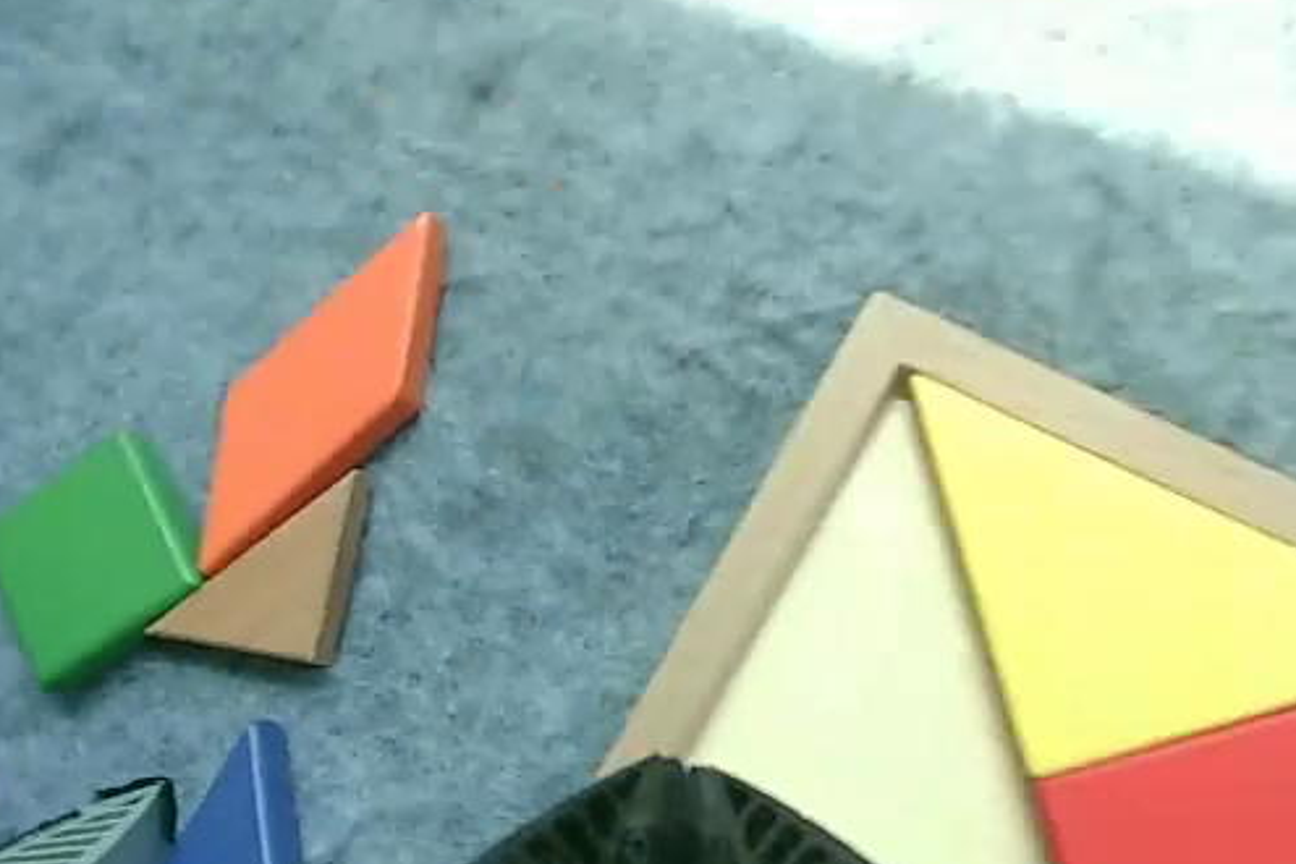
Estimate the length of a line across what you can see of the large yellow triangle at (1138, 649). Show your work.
Physical size ≈ 4.3 cm
Edge pixels: (1087, 761), (1203, 509)
Size in the image = √((1203 − 1087)² + (761 − 509)²) = 277 px
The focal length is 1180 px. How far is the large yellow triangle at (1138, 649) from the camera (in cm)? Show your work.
Distance = focal length × physical size / size in the image = 1180 × 4.3 / 277 = 18.3 cm
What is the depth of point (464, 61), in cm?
22.9
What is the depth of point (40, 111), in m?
0.24
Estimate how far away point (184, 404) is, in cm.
22.9
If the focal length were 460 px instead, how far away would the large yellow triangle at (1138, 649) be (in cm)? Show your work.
Distance = focal length × physical size / size in the image = 460 × 4.3 / 277 = 7.1 cm
